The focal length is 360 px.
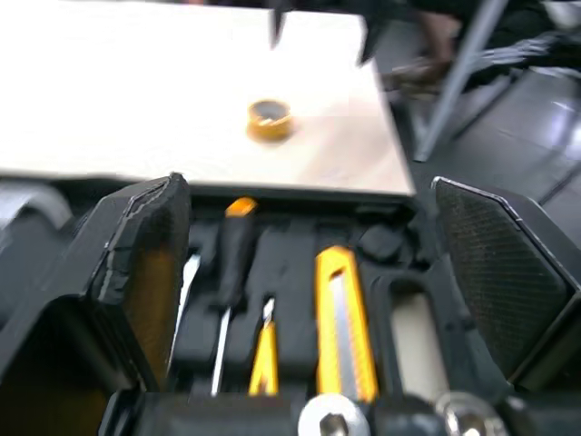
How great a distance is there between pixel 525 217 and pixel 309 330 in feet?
0.529

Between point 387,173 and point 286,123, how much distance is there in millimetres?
116

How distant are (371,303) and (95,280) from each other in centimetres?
19.8

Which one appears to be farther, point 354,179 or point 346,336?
point 354,179

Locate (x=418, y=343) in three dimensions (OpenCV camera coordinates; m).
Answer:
(0.076, 0.075, 0.210)

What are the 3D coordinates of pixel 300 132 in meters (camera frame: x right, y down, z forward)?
(0.009, -0.089, 0.376)

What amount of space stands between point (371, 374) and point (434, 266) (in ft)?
0.289

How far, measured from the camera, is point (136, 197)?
7.2cm

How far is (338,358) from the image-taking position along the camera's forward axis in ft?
0.649

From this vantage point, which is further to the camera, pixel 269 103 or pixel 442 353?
pixel 269 103

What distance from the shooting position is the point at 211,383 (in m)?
0.187

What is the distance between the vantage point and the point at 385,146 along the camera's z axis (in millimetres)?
371

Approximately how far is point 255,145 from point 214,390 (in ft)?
0.761

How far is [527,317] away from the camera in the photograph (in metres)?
0.063

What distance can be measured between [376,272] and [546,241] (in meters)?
0.186

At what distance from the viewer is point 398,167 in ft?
1.137

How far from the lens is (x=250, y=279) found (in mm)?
235

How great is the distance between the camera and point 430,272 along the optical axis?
0.238 meters

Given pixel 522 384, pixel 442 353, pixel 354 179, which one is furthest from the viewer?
pixel 354 179

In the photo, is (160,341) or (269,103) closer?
(160,341)

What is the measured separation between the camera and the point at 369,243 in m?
0.252

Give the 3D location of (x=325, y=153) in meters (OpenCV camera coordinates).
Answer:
(0.034, -0.064, 0.356)

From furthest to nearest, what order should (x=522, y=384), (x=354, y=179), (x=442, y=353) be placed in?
(x=354, y=179) → (x=442, y=353) → (x=522, y=384)
